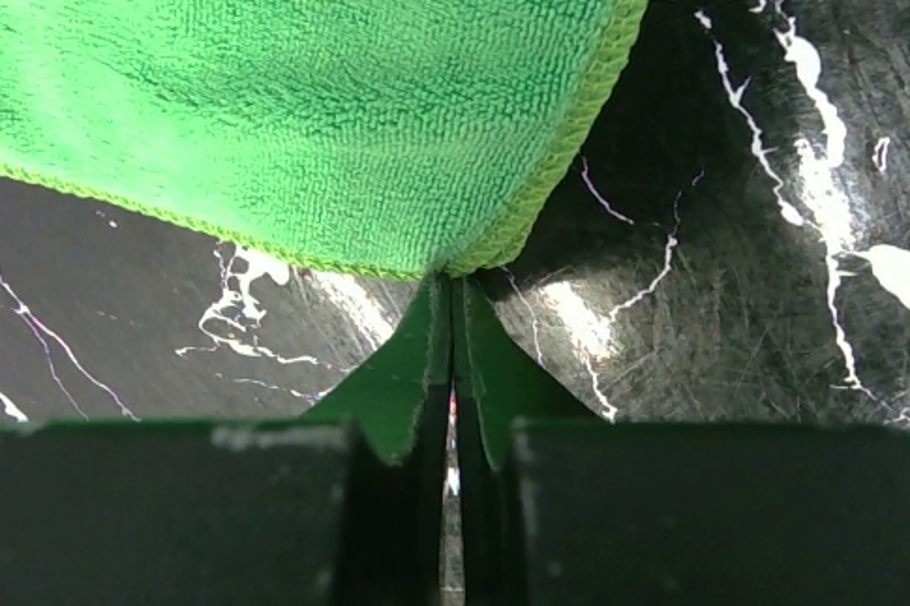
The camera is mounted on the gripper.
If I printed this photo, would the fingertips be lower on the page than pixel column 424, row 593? No.
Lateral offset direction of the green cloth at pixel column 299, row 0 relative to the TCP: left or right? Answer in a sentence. The green cloth is positioned to the gripper's left.
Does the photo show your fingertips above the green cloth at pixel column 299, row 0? No.
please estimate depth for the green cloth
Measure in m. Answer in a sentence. The green cloth is at a depth of 0.12 m.
